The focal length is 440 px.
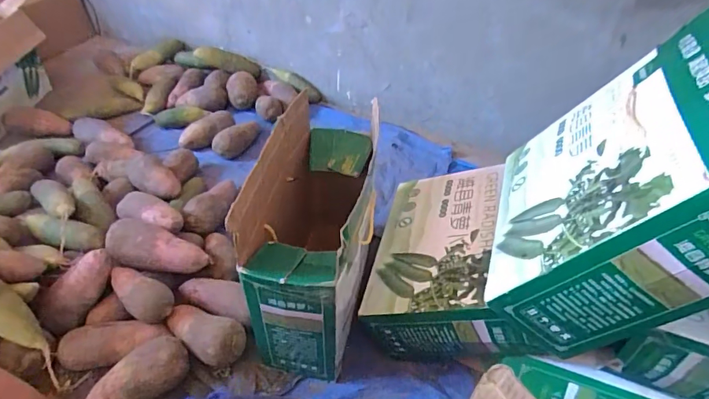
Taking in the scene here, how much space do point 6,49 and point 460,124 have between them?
3.896ft

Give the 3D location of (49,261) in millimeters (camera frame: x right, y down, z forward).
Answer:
(-520, 105, 746)

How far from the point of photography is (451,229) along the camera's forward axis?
746mm

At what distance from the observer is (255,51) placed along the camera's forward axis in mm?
1333

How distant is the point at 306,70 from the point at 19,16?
754 mm

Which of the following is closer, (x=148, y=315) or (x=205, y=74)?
(x=148, y=315)

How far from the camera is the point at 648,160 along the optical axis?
43.2 centimetres

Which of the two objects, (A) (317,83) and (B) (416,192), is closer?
(B) (416,192)

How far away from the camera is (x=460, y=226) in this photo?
745 mm

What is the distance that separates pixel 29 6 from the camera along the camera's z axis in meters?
1.433

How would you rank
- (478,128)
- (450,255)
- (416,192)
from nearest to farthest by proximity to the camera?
(450,255), (416,192), (478,128)

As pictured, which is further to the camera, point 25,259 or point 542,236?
point 25,259

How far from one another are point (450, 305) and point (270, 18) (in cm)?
98.8

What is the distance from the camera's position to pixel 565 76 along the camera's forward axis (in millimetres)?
1004

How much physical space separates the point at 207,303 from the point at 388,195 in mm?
516

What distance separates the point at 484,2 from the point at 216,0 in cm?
76.3

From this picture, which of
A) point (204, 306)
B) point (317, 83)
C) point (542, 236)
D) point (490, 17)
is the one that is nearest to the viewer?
point (542, 236)

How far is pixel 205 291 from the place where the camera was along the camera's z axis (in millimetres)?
795

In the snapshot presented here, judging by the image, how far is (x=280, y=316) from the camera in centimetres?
62.5

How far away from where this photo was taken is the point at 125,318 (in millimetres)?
767

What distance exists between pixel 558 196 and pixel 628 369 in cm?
24.9

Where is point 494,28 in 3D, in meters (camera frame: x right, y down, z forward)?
(0.331, -0.406, 1.029)

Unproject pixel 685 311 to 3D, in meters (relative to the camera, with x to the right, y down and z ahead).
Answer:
(0.336, 0.114, 0.439)
